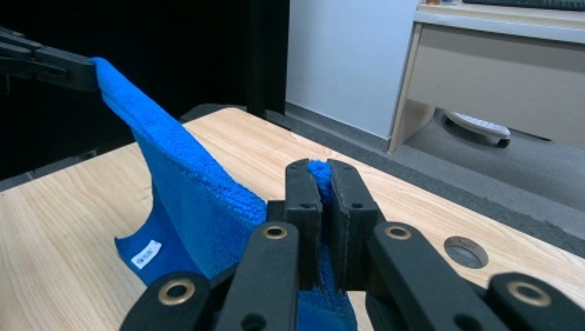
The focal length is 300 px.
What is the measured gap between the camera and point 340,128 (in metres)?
1.806

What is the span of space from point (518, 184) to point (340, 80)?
1.024m

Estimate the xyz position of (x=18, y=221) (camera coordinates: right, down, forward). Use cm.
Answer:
(-36.7, 7.6, 40.0)

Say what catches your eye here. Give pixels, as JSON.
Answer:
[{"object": "blue towel", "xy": [192, 200]}]

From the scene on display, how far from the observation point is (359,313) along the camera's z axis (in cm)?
30.1

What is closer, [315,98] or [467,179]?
[467,179]

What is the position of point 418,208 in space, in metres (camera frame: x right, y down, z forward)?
(0.183, 0.063, 0.431)

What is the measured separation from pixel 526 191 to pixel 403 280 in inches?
67.72

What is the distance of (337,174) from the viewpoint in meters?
0.098

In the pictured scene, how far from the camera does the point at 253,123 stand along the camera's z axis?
64.1 centimetres

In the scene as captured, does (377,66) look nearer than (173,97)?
No

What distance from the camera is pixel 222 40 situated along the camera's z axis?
1434 mm

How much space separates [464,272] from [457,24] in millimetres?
1229

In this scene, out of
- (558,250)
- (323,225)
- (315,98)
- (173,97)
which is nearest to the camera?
(323,225)

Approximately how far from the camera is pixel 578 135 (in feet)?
3.712

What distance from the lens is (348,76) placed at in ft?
5.359

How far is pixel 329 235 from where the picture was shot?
92mm

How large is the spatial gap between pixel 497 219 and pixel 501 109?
1.525 feet
